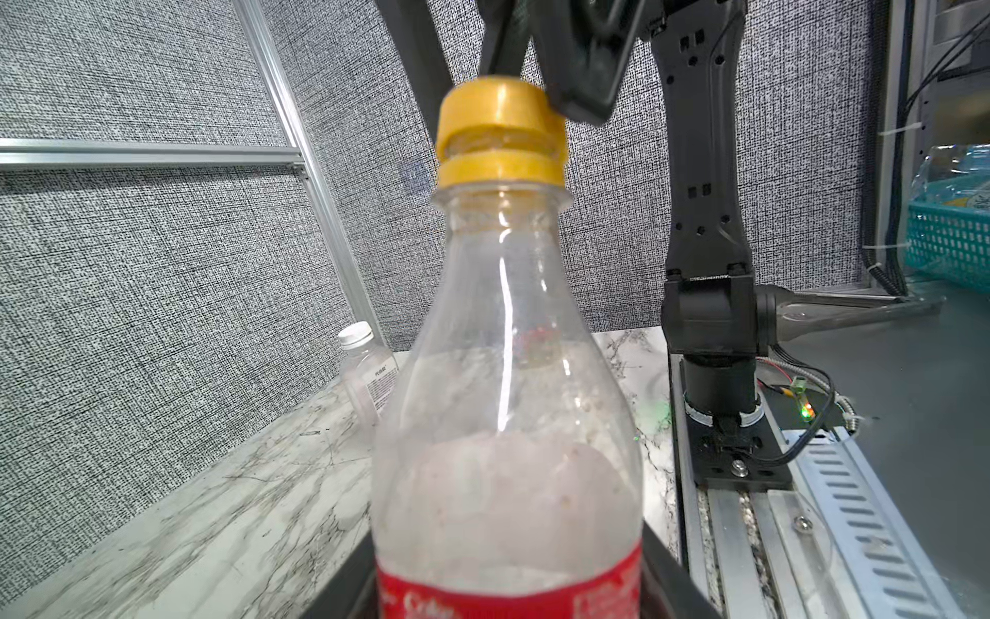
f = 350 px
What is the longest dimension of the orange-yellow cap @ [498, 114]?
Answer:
I'd guess 0.026 meters.
